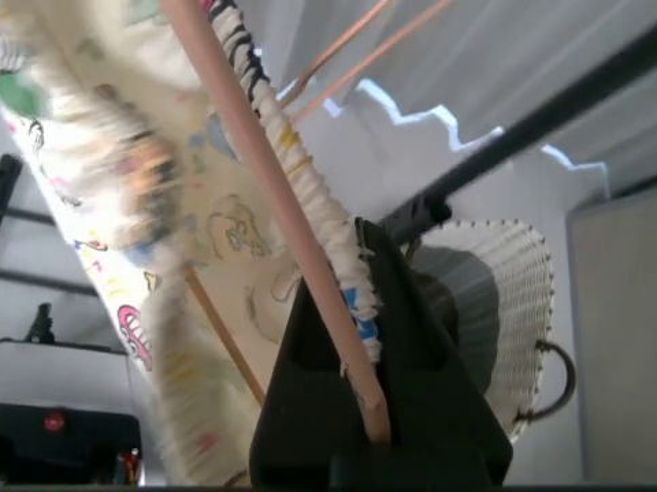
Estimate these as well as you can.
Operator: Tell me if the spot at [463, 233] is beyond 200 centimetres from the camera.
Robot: no
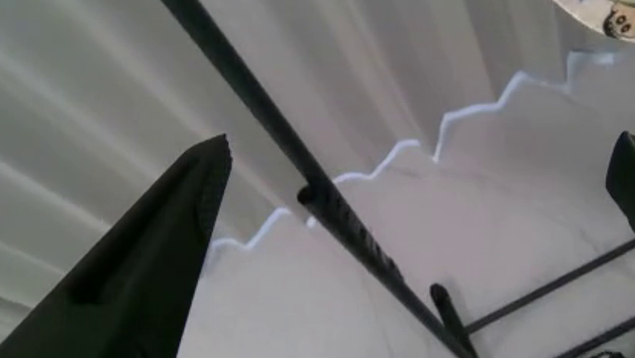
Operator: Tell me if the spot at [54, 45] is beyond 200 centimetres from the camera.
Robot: no
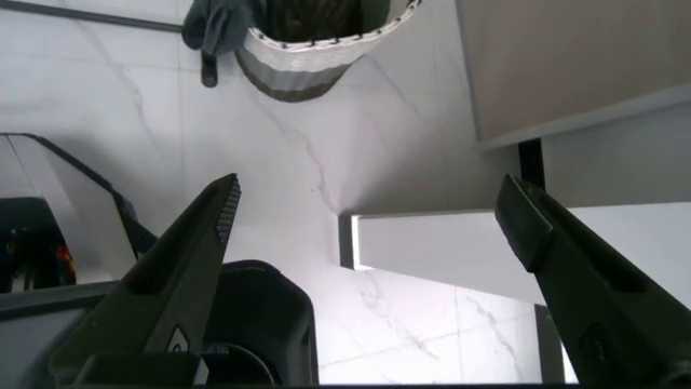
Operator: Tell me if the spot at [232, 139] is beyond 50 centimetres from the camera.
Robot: yes
